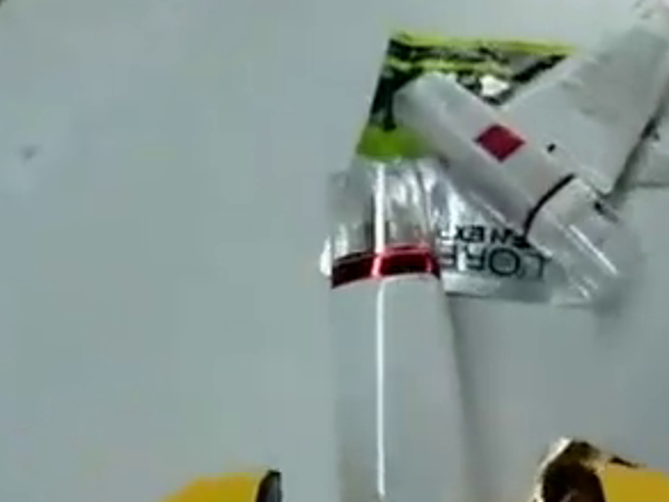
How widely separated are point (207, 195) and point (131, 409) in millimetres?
112

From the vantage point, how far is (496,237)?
0.194m

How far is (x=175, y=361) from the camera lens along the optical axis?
0.673 ft

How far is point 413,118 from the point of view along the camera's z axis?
197 mm

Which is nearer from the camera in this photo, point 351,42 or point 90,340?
point 90,340

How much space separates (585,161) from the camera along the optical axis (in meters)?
0.180

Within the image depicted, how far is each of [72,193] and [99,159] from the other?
0.029m

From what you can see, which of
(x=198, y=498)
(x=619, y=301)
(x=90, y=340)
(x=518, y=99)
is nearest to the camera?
(x=198, y=498)

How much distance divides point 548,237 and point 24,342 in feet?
0.896

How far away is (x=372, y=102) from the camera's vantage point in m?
0.245

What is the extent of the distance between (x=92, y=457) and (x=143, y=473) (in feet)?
0.103

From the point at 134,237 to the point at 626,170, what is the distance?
0.820ft

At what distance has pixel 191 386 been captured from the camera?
0.197 m

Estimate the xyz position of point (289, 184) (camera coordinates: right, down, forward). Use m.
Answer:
(-0.022, -0.032, 0.237)

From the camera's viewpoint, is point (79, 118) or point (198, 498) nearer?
point (198, 498)

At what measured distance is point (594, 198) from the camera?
163 mm

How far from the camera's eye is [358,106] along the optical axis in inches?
9.98

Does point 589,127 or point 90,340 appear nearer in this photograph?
point 589,127

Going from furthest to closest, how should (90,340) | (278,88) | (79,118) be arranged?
(79,118) → (278,88) → (90,340)

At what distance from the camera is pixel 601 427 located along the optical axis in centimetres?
14.9

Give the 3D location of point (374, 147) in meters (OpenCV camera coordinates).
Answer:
(0.019, -0.050, 0.232)

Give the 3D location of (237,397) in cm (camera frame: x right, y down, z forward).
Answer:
(-4.1, 5.9, 19.0)

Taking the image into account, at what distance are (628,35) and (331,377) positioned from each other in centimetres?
22.2
